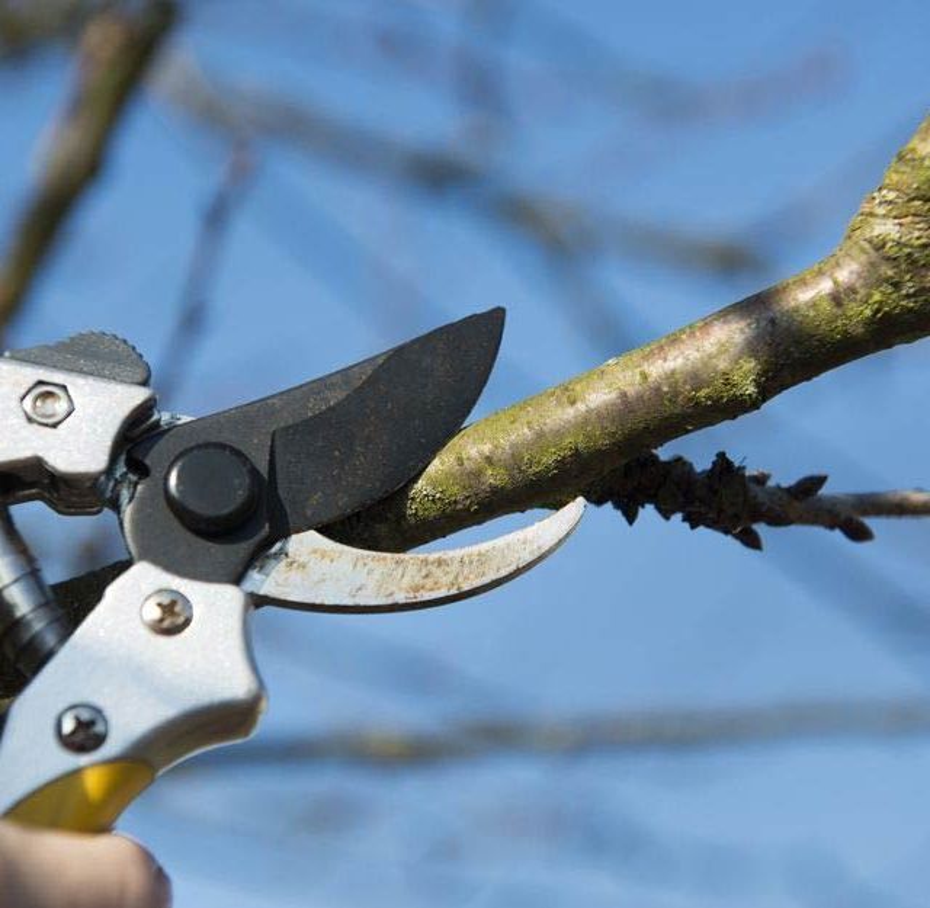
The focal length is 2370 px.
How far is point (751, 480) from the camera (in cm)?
45.9
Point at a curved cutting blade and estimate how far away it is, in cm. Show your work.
Position in the image: (317, 448)
Opposite edges: (131, 546), (497, 349)
Size in pixels = √((497 − 131)² + (546 − 349)²) = 416 px
Actual size ≈ 7.6 cm
Depth = focal length × actual size / size in pixels = 2370 × 7.6 / 416 = 43.3 cm
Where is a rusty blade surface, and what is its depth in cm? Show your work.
Position in the image: (400, 574)
Opposite edges: (246, 589), (577, 525)
Size in pixels = √((577 − 246)² + (589 − 525)²) = 337 px
Actual size ≈ 6.0 cm
Depth = focal length × actual size / size in pixels = 2370 × 6.0 / 337 = 42.2 cm
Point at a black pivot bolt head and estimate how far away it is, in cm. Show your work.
Position in the image: (212, 488)
Opposite edges: (172, 462), (250, 515)
Size in pixels = √((250 − 172)² + (515 − 462)²) = 94 px
Actual size ≈ 1.7 cm
Depth = focal length × actual size / size in pixels = 2370 × 1.7 / 94 = 42.9 cm
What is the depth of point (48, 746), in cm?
38.6
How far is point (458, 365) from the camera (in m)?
0.434
